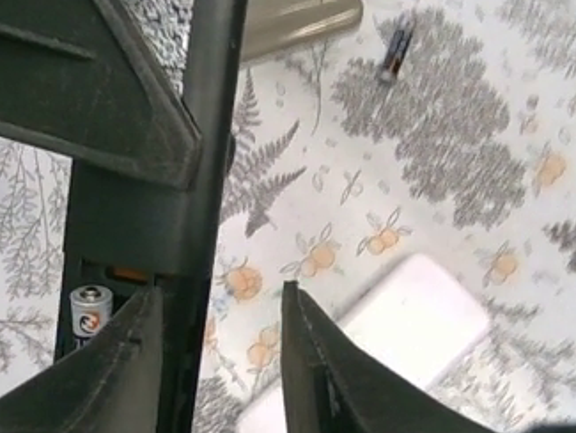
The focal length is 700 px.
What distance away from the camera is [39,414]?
7.9cm

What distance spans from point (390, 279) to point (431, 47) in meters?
0.139

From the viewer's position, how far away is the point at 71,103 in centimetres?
15.6

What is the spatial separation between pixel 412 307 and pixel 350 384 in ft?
0.855

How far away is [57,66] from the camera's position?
0.513ft

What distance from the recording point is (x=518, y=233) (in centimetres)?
37.3

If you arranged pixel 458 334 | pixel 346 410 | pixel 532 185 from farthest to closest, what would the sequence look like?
pixel 532 185
pixel 458 334
pixel 346 410

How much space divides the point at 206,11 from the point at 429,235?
0.244 metres

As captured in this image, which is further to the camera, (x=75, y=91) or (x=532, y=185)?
(x=532, y=185)

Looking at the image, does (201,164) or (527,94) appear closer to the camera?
(201,164)

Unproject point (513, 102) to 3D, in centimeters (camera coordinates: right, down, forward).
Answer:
(12.2, -6.3, 39.1)

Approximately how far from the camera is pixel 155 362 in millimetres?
120

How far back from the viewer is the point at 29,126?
158mm

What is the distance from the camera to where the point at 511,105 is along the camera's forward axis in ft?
1.282

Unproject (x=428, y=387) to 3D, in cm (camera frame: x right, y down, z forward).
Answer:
(6.6, 8.2, 34.0)

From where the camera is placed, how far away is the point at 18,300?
1.228ft

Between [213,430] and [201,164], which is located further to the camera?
[213,430]

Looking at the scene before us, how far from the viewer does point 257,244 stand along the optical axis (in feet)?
1.237

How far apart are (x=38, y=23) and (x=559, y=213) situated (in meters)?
0.298

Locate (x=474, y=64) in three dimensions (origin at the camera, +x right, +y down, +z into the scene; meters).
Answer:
(0.103, -0.085, 0.397)

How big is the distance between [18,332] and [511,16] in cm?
32.7

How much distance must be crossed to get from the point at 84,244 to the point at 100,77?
0.041m

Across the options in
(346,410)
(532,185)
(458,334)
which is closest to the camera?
(346,410)
